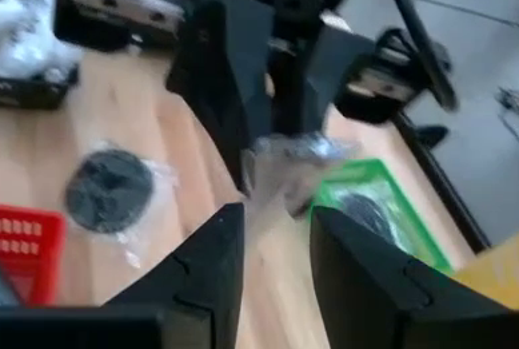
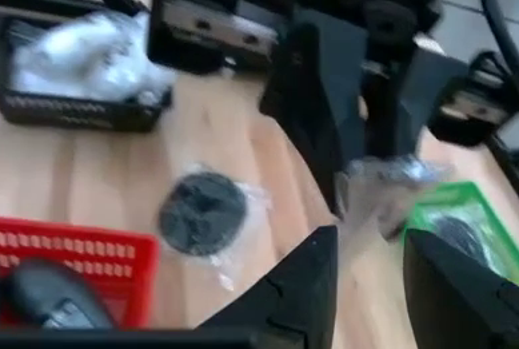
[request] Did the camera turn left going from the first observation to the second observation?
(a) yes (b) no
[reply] a
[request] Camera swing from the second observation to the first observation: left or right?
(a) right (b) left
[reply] a
